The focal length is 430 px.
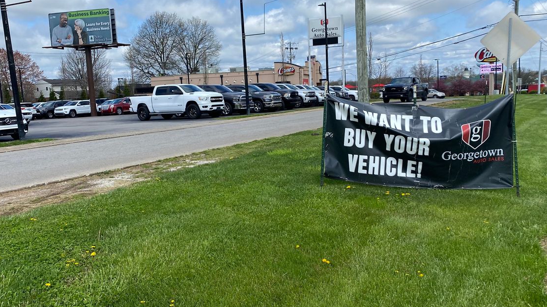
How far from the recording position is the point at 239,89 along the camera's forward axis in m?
29.9

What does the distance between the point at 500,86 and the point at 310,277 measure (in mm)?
76151

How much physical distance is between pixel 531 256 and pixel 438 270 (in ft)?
3.25

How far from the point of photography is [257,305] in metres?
3.11

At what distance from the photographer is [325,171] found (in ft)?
20.8

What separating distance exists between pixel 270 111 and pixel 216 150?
1892cm

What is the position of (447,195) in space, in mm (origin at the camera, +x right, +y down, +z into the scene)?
(2368, 577, 5833)

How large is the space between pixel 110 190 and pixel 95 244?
2.68m

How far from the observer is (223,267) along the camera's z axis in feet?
12.3

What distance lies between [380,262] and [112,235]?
272 centimetres

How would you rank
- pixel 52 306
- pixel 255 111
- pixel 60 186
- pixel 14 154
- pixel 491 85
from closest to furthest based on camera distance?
pixel 52 306
pixel 60 186
pixel 14 154
pixel 255 111
pixel 491 85

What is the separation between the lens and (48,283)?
347 cm

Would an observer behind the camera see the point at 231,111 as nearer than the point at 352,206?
No

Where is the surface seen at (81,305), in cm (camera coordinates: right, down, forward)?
(-141, 112, 317)

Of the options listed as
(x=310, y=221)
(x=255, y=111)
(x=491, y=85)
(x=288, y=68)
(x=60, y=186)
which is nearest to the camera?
(x=310, y=221)

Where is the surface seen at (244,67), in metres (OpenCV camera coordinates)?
(-1.81, -5.40, 27.10)

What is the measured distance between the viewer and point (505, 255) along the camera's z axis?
3.93 metres

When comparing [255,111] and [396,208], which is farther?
[255,111]

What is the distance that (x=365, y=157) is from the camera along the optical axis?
20.1ft

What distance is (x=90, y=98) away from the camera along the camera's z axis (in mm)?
41514

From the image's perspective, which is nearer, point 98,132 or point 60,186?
point 60,186

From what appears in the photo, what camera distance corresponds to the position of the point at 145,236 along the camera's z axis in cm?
443

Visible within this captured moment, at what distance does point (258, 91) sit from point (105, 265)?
26.2 meters
